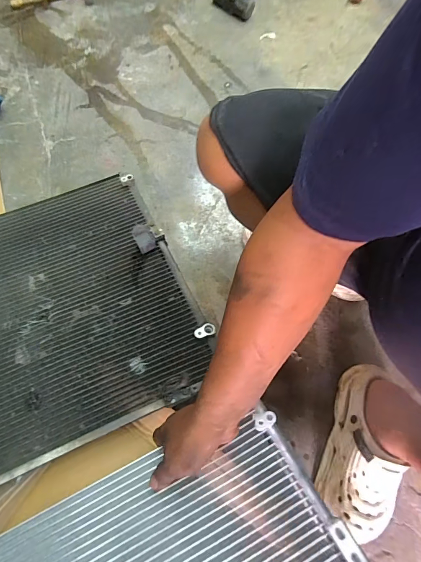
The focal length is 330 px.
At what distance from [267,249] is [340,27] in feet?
3.490

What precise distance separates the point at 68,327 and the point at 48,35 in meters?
0.862

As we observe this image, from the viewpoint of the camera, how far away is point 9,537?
0.418 metres

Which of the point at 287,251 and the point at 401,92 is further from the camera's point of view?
the point at 287,251

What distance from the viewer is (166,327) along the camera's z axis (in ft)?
2.046

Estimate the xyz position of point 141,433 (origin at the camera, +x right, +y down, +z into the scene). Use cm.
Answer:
(-13.4, 28.5, 59.2)

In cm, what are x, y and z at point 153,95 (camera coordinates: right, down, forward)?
(-16.2, -50.2, 87.0)

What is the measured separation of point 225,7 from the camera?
3.176ft

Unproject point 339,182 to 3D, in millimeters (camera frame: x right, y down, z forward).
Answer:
(89, -70, 249)

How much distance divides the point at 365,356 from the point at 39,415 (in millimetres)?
661

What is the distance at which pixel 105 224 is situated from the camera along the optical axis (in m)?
0.710

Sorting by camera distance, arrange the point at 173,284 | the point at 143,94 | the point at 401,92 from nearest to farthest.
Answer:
the point at 401,92
the point at 173,284
the point at 143,94

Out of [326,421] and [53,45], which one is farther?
[53,45]

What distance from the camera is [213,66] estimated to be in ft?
3.046

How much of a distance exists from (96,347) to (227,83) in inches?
30.73

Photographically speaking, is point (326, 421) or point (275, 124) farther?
point (326, 421)

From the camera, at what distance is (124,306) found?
0.633 m

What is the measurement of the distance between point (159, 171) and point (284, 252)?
0.586 m

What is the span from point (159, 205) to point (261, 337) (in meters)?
0.522

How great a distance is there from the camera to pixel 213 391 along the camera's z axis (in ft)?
1.202

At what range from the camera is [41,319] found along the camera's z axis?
60.1 cm

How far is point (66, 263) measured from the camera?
2.165ft

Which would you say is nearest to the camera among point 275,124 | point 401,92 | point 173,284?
point 401,92
